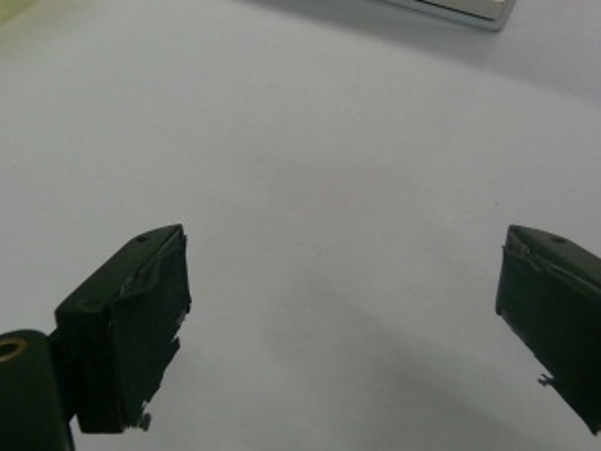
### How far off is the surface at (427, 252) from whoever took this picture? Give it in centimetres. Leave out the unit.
15

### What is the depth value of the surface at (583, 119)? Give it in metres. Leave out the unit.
0.19

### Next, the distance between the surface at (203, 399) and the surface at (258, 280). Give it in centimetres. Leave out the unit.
4

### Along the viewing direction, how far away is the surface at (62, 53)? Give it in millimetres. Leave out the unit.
212

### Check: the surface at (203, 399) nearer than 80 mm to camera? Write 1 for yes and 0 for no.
0

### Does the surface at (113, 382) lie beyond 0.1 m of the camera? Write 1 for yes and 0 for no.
0

